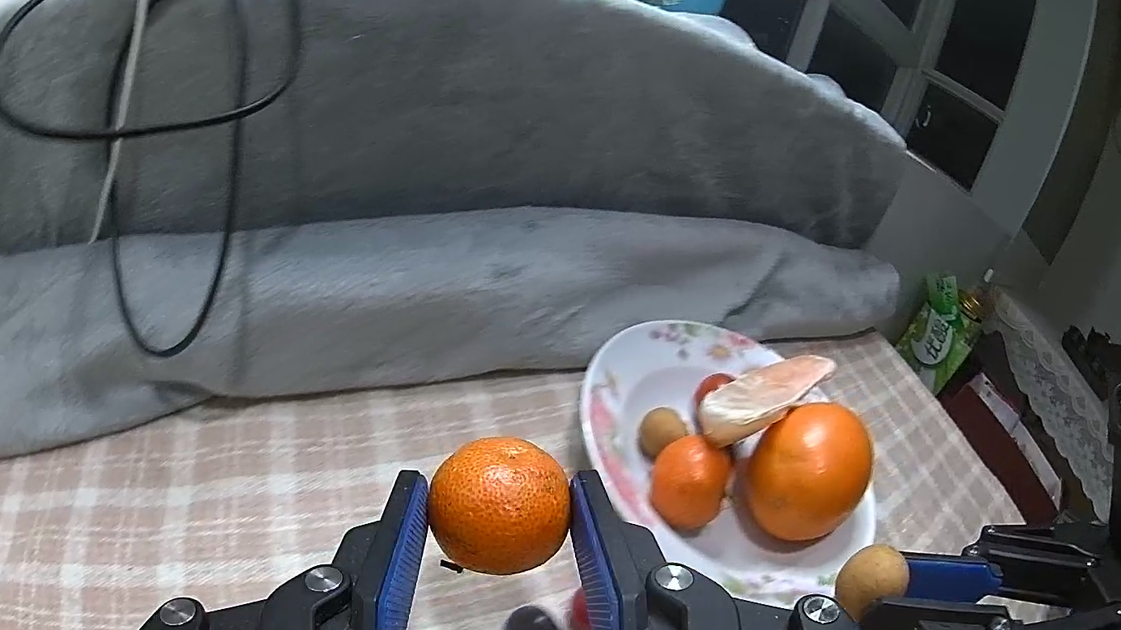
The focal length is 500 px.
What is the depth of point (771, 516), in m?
0.20
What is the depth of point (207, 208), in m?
0.20
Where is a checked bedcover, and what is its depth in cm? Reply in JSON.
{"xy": [103, 546], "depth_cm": 14.5}
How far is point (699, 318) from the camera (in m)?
0.30
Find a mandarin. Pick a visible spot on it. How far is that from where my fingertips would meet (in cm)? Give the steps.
Where the fingertips would meet: pixel (498, 486), depth ≈ 13.1 cm
Mandarin: pixel (500, 505), depth ≈ 10.7 cm
Ahead = object depth − fingertip depth = 10.7 − 13.1 = -2.4 cm
Right of the fingertips ≈ 0.0 cm
Down from the fingertips ≈ -0.2 cm
Distance = √(ahead² + right² + down²) = √((-2.4)² + 0.0² + (-0.2)²) = 2.4 cm
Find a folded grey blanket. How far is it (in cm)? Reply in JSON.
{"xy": [427, 141], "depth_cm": 21.9}
